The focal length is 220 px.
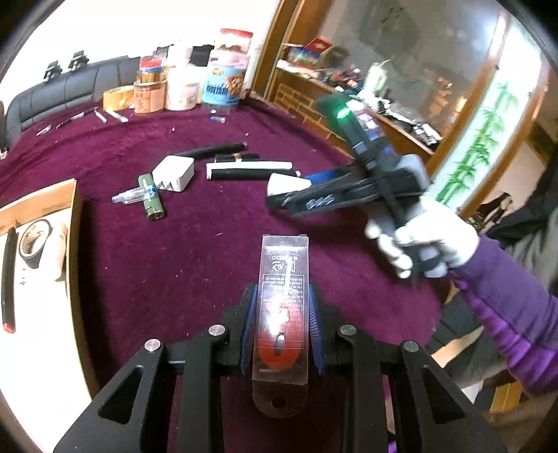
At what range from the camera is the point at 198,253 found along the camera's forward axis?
0.21 meters

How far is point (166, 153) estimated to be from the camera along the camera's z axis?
11.87 inches

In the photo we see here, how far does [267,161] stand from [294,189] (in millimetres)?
86

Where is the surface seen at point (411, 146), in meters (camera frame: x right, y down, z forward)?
(0.584, -0.394, 0.762)

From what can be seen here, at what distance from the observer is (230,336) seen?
7.4 centimetres

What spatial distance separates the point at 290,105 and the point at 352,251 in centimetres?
122.7

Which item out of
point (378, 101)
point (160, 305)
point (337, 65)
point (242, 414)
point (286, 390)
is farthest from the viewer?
point (337, 65)

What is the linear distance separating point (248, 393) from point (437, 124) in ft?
3.92

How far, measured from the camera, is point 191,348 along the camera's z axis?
62 mm

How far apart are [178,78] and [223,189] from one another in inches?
13.93

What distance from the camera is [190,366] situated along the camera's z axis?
54 millimetres

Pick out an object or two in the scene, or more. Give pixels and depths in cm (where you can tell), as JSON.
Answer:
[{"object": "clear plastic package", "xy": [284, 278]}, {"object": "open cardboard box", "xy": [73, 244]}, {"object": "green cylinder", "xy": [151, 202], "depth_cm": 21.7}, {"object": "purple tablecloth", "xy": [195, 251], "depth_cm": 21.0}]

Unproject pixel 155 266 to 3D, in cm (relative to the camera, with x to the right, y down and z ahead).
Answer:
(-12.1, 3.0, 18.3)

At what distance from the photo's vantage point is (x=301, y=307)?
0.333 feet

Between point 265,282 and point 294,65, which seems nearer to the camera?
point 265,282

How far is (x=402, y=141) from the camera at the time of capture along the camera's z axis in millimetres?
779

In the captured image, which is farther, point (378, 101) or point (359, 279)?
point (378, 101)

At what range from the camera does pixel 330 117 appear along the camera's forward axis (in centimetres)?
16.5
